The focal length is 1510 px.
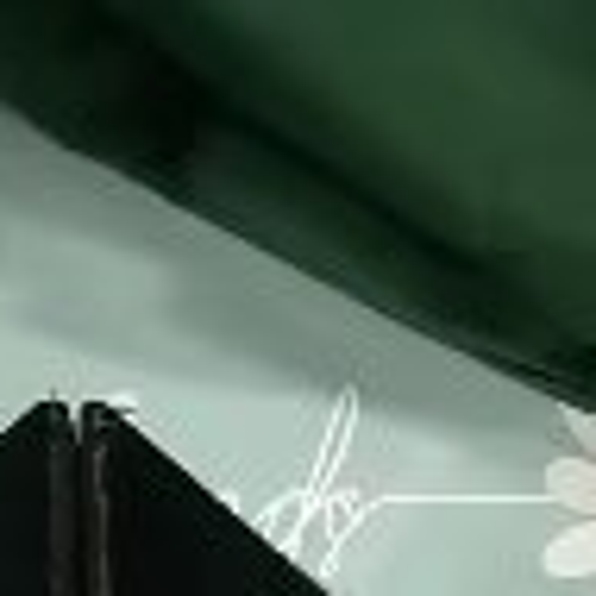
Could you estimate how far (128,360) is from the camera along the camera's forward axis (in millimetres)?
330

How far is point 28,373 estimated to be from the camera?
0.314 metres

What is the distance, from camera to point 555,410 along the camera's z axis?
0.418m

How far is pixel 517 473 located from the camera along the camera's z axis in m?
0.409

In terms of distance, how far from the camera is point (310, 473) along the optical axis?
0.364 meters

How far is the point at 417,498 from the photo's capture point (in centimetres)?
38.6

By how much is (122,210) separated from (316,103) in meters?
0.048

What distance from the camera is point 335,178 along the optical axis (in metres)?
0.335

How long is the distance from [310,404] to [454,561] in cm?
6.3

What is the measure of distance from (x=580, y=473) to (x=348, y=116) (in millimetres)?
149

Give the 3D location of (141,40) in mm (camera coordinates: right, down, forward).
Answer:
(-33, -54, 316)

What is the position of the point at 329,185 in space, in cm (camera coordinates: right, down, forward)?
(0.7, -2.5, 33.6)

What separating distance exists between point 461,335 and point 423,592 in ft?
0.224

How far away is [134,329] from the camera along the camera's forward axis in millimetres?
331

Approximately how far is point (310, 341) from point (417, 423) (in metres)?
0.040

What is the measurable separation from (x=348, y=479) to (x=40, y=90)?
0.410ft

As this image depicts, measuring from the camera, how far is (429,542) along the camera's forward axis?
0.389m

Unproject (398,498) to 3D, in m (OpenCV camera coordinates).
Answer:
(0.024, 0.050, 0.382)
